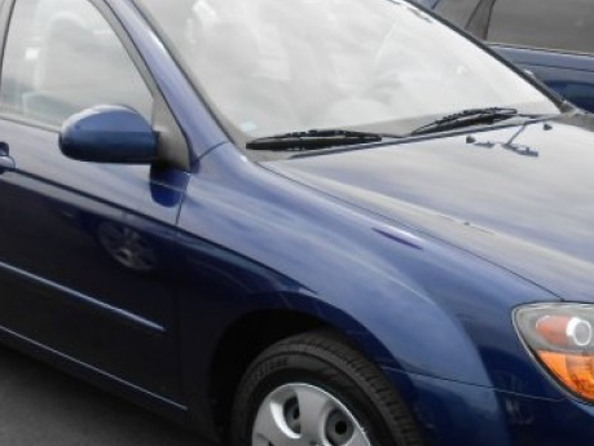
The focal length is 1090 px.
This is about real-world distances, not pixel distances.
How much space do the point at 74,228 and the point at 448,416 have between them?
145 cm

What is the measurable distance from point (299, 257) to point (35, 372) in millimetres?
2068

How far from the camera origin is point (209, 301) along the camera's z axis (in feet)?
9.72

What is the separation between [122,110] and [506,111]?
1.33 meters

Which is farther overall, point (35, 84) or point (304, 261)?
point (35, 84)

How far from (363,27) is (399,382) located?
1.65 m

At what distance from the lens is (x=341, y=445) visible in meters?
2.71

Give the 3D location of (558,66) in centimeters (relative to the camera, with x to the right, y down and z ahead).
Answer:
(141, -84, 592)

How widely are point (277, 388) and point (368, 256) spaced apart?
46 cm

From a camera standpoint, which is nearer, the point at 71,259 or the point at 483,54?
the point at 71,259

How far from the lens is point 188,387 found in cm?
314

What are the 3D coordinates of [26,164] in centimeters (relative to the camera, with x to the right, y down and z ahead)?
(-87, -18, 357)

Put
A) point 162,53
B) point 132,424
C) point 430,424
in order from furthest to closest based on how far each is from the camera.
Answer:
point 132,424 > point 162,53 > point 430,424

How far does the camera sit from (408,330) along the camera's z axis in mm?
2505

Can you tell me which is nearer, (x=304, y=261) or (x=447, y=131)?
(x=304, y=261)

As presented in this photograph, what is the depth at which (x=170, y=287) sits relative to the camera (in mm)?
3081

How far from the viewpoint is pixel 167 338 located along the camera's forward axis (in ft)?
10.3

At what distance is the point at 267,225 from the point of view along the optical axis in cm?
284

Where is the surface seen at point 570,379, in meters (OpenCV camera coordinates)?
(0.60, 0.34, 2.35)

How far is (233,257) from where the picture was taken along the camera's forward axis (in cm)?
288

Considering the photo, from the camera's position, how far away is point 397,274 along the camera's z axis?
2565 mm

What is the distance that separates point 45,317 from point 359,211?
1357 mm

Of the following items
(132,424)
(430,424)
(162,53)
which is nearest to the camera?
(430,424)
